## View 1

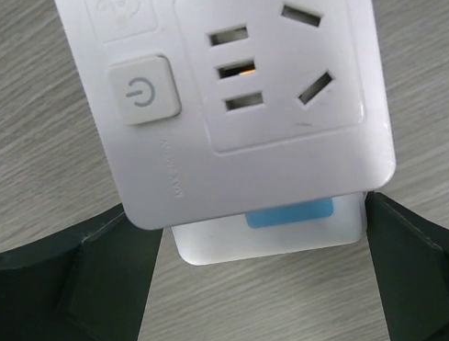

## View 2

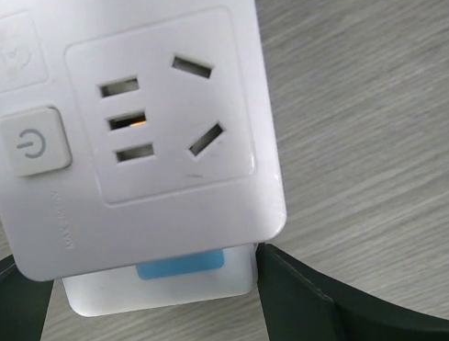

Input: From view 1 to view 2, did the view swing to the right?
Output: Yes.
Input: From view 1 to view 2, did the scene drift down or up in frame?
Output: Down.
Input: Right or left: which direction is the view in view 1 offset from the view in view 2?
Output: Left.
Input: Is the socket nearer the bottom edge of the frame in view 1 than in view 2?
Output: No.
